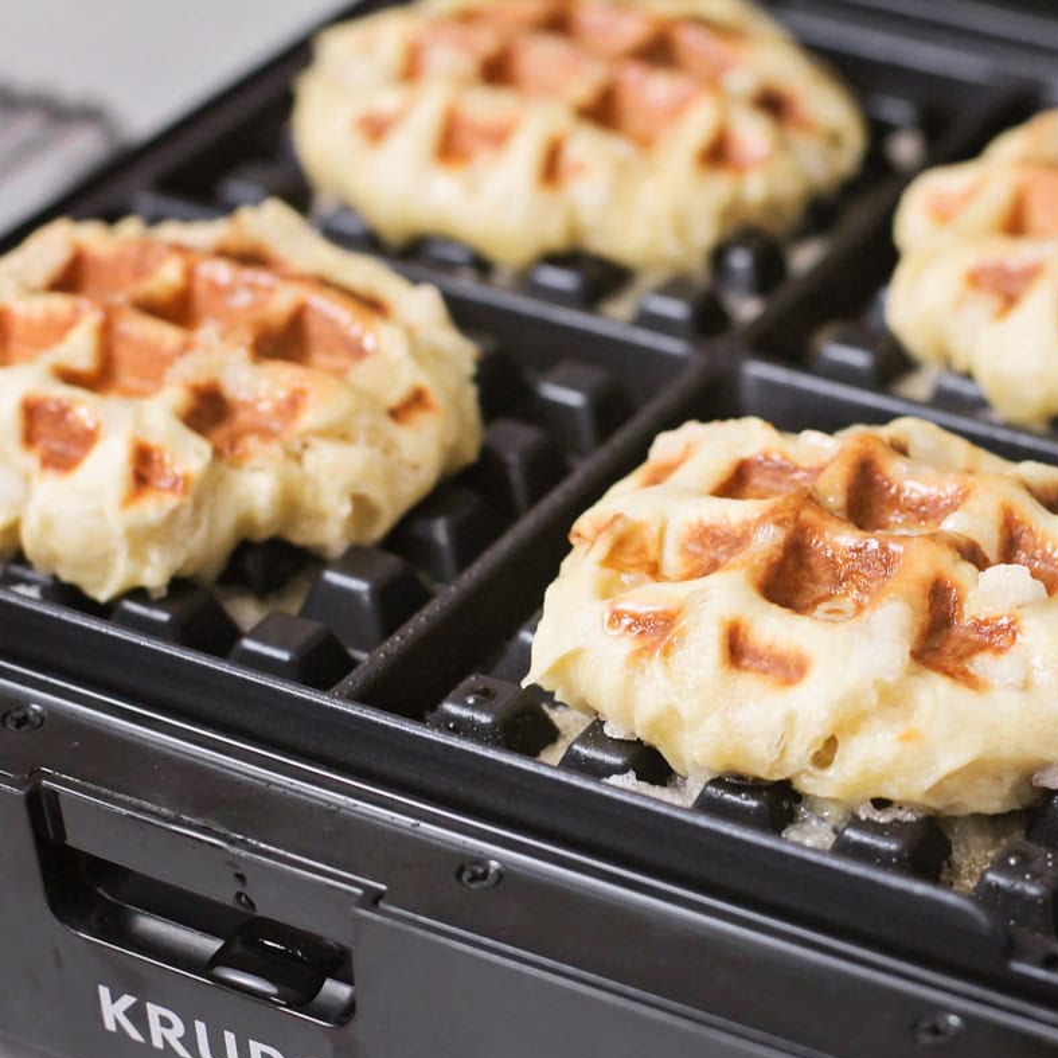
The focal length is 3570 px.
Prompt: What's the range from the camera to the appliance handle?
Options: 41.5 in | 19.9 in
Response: 19.9 in

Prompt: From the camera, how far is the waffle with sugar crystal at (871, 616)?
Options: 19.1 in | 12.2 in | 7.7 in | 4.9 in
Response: 19.1 in

